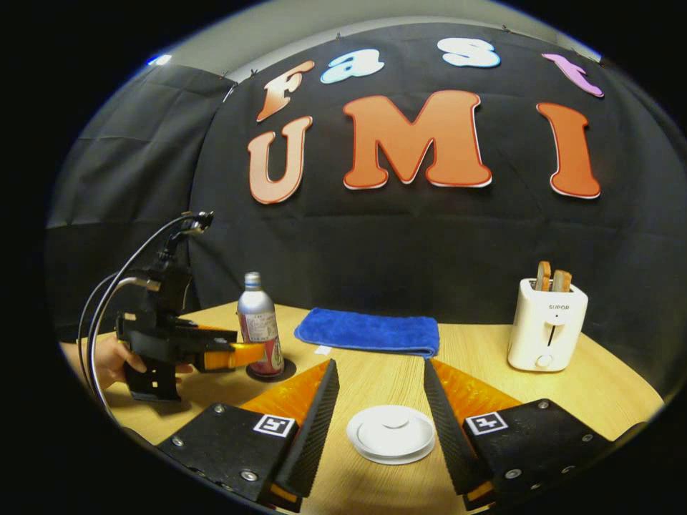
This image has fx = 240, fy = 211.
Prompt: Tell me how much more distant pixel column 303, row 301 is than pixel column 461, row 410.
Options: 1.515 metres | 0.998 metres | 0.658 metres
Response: 0.658 metres

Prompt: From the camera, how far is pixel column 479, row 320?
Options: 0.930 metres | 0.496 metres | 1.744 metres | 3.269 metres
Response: 0.496 metres

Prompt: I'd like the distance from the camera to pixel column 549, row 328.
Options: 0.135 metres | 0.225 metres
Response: 0.225 metres

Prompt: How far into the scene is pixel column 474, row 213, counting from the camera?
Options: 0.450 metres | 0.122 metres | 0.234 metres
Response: 0.450 metres

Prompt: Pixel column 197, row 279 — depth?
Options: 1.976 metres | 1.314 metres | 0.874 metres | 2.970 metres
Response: 0.874 metres

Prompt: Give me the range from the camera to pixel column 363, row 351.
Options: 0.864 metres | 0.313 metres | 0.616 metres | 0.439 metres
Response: 0.439 metres

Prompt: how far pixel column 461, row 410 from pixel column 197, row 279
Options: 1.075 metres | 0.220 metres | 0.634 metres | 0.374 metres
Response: 1.075 metres

